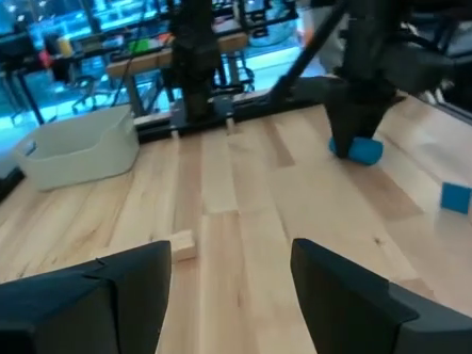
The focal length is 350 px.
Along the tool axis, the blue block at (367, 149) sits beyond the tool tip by 31.8 centimetres.
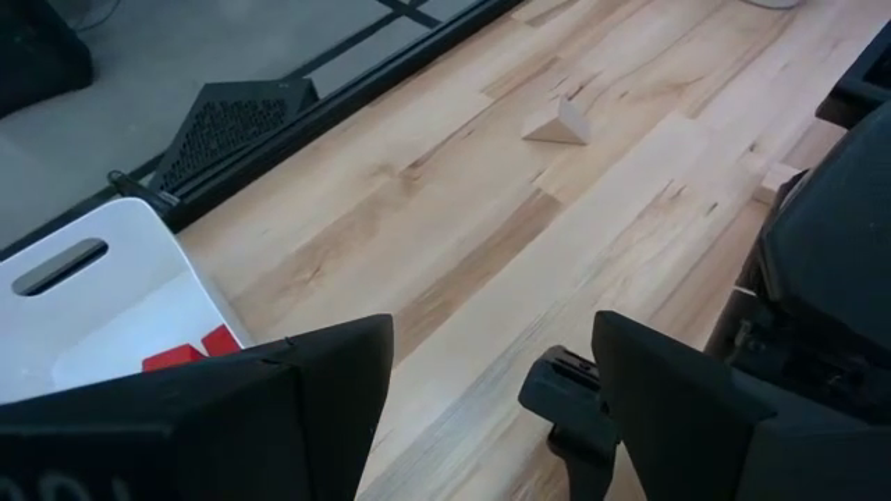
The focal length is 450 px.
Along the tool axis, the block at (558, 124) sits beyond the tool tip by 29.8 centimetres.
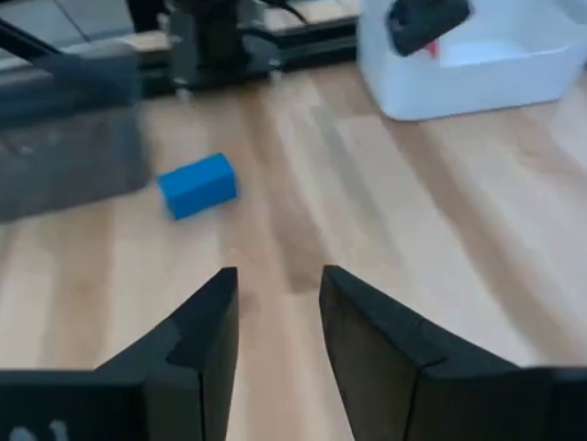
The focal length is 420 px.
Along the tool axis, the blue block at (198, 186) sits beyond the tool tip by 22.7 centimetres.
